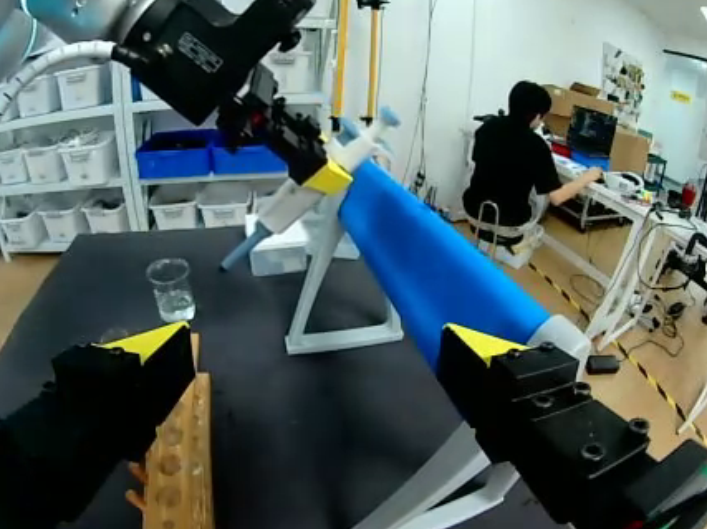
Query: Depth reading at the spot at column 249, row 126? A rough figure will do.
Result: 18 centimeters
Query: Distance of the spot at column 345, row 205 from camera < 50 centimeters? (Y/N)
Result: Y
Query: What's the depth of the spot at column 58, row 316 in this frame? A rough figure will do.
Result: 43 centimeters
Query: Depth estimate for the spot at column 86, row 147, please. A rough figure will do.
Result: 134 centimeters
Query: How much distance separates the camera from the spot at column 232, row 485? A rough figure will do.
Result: 29 centimeters
